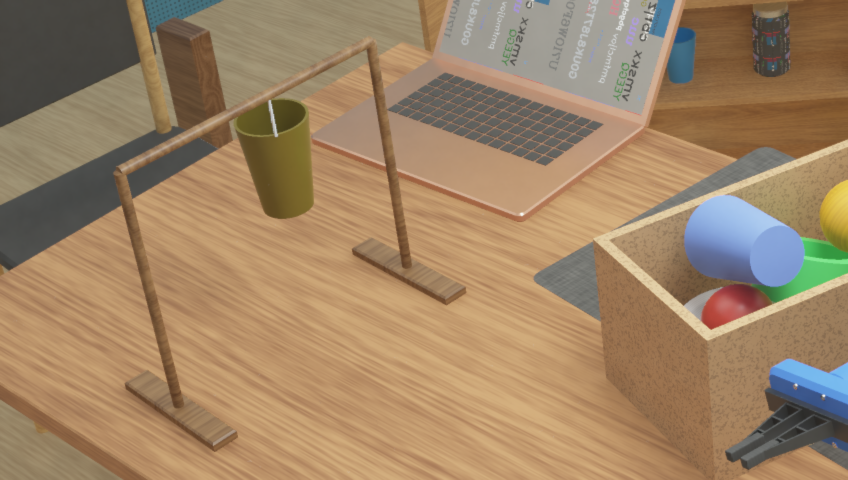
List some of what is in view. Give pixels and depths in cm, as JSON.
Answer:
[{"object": "laptop", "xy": [518, 99], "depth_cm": 237.4}]

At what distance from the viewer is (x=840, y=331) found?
1721 mm

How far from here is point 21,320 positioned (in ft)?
6.967

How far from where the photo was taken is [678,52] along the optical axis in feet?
12.141

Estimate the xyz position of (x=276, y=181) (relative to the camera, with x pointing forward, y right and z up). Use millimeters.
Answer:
(1933, -152, 60)

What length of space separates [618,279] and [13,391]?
2.222 ft

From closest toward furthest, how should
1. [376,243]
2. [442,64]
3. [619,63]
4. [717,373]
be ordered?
[717,373], [376,243], [619,63], [442,64]

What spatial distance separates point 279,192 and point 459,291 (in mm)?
238

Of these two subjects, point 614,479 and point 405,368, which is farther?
point 405,368

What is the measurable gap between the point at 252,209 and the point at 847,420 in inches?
39.06

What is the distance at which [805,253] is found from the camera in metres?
1.871

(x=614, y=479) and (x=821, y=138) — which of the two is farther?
(x=821, y=138)

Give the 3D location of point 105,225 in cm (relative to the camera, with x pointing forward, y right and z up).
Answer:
(227.2, -38.5, 1.8)

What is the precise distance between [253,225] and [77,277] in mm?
214

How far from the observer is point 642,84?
89.99 inches

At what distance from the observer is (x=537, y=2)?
239.4cm

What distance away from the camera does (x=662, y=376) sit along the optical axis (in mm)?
1767

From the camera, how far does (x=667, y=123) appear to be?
3.913 meters
